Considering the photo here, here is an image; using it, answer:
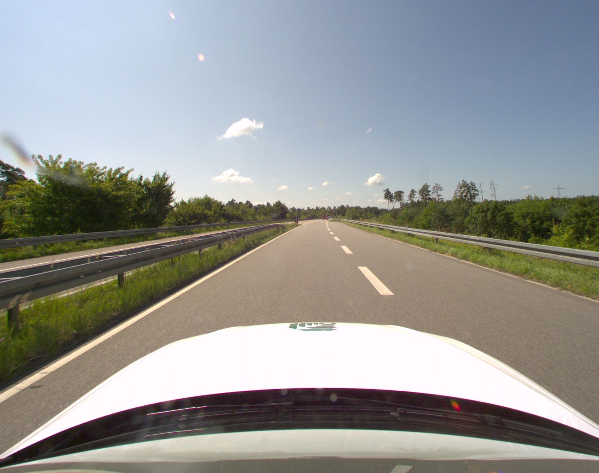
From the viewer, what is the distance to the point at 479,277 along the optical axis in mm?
6865

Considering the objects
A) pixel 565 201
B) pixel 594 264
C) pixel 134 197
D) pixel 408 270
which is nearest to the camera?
pixel 594 264

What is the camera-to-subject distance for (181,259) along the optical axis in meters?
7.82

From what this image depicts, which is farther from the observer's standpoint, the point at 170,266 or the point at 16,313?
the point at 170,266

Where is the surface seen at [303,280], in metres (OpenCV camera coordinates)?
(0.09, 1.00, 6.78)

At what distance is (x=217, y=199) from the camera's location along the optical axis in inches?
2253

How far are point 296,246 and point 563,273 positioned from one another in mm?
10298

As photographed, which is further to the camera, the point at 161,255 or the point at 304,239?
the point at 304,239

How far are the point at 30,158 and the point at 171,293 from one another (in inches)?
722

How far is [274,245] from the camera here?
585 inches

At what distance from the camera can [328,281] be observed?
667 centimetres

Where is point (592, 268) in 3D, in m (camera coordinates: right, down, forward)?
(6.05, 0.65, 5.82)

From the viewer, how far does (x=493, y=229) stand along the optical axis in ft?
140

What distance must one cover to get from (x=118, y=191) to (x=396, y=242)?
59.6 feet

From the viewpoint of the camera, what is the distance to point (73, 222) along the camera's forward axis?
16756 millimetres

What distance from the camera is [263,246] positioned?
14.7m

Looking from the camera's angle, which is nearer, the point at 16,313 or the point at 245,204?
the point at 16,313

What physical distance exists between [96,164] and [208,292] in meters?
18.6

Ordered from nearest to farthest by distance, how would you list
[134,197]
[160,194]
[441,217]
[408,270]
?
1. [408,270]
2. [134,197]
3. [160,194]
4. [441,217]

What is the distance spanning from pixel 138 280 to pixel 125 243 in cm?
1209

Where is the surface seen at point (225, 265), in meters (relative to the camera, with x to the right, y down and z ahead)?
(-2.29, 0.86, 9.08)

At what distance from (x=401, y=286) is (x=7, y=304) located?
6158 mm

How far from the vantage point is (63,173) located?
690 inches
